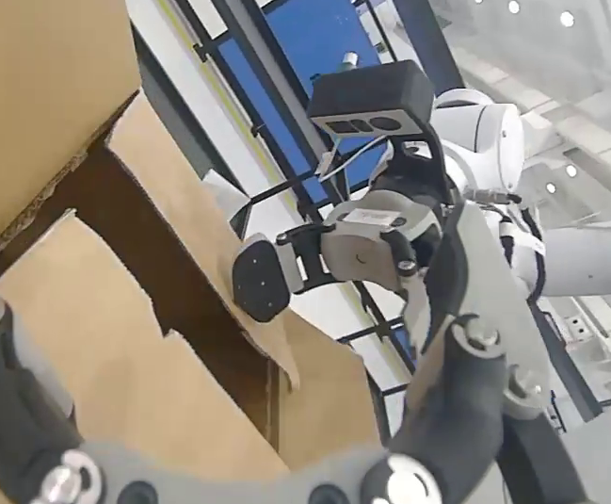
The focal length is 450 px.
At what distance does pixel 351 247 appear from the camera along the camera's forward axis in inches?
12.02

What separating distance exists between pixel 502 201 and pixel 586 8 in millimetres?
7210

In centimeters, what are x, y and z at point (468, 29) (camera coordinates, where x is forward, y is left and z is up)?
(654.1, -239.4, 322.1)

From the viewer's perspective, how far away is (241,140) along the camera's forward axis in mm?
2950

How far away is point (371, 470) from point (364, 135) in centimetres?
23.8

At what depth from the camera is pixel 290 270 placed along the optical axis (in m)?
0.32

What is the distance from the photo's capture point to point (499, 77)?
661.6cm

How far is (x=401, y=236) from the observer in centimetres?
28.6

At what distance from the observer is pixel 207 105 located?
105.53 inches

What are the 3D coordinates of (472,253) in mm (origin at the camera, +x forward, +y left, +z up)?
(110, -38, 0)

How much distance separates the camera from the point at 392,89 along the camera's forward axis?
0.790ft

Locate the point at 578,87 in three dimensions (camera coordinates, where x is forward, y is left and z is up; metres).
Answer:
(6.460, -3.777, 2.272)

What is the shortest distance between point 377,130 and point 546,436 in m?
0.21

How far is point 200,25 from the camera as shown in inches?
109.37

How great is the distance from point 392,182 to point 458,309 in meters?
0.24

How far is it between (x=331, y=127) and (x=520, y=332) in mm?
205

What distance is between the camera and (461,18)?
21.207ft

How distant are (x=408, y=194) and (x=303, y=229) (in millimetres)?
77
